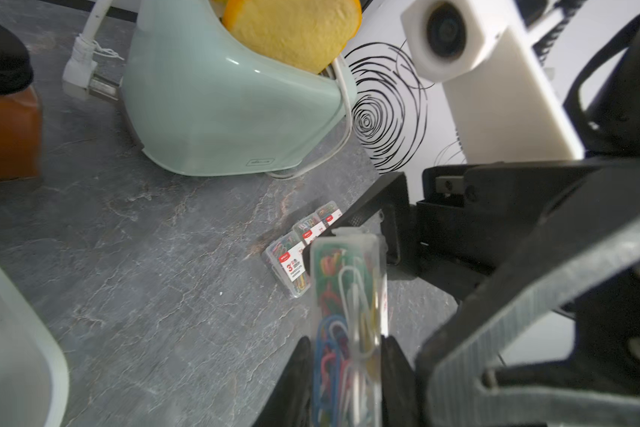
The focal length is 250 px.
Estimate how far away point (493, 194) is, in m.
0.109
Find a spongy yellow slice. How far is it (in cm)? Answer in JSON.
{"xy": [296, 20], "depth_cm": 20.6}
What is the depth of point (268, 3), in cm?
18.8
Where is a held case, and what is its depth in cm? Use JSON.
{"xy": [348, 308], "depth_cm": 8.0}
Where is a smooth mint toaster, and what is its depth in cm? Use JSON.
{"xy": [221, 105], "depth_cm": 22.2}
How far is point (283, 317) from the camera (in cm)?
30.4
